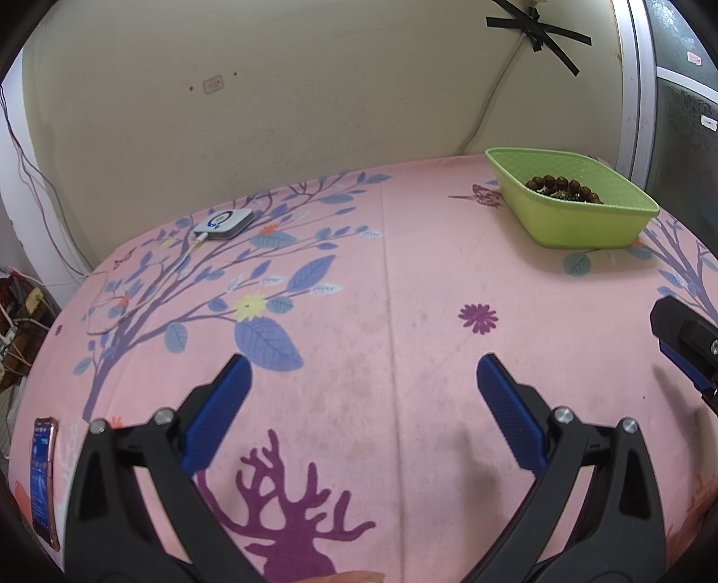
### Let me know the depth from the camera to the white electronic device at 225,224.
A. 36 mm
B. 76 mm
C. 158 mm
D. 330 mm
D

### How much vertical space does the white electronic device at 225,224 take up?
16 mm

